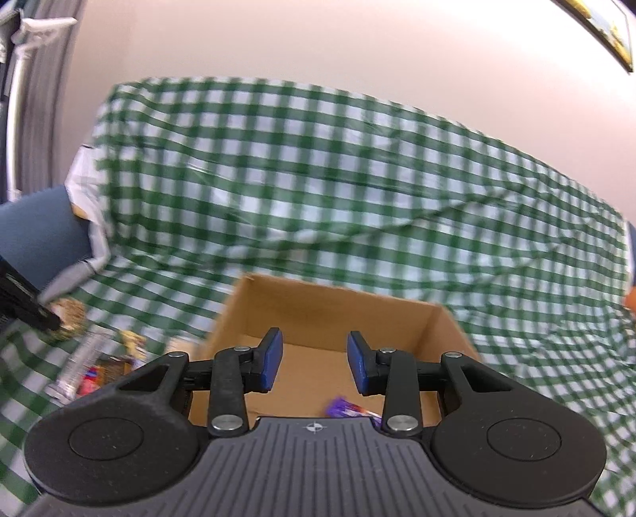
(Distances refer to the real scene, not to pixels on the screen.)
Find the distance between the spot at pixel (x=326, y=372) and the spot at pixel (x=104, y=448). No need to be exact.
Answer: About 37 centimetres
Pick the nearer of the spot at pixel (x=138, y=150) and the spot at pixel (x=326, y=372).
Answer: The spot at pixel (x=326, y=372)
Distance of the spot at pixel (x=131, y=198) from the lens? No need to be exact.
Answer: About 55 centimetres
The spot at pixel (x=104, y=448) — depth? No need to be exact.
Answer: About 4 centimetres
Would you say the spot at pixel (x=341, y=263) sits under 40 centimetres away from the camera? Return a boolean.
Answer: False
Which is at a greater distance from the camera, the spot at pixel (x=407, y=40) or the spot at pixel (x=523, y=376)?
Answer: The spot at pixel (x=407, y=40)
